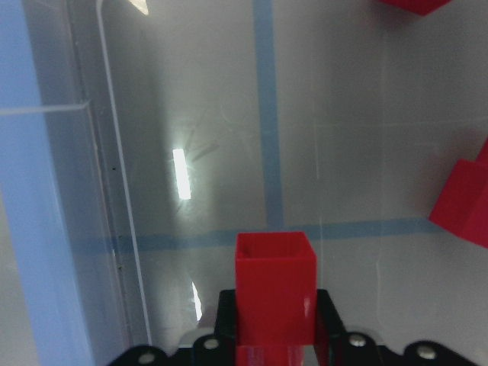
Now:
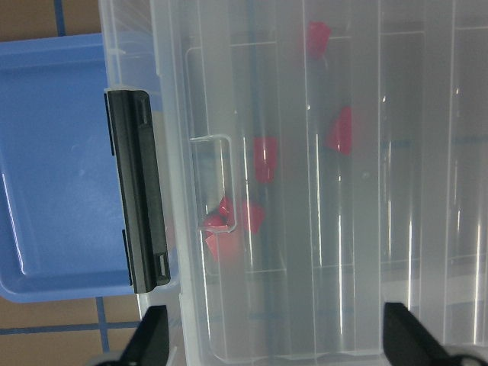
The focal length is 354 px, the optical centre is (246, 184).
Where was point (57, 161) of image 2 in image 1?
out of view
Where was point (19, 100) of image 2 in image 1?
out of view
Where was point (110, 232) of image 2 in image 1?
out of view
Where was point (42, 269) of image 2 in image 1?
out of view
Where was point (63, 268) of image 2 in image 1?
out of view
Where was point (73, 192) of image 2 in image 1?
out of view
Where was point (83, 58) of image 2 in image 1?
out of view
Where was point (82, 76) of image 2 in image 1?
out of view
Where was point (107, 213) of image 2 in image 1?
out of view
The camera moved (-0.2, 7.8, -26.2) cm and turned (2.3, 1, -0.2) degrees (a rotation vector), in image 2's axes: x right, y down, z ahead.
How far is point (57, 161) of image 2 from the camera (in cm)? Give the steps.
Same point in image 1: out of view, so can't triangulate
Depth by eye ≈ 46.1 cm
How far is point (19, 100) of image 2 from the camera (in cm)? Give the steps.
Same point in image 1: out of view, so can't triangulate
Depth by eye ≈ 44.8 cm
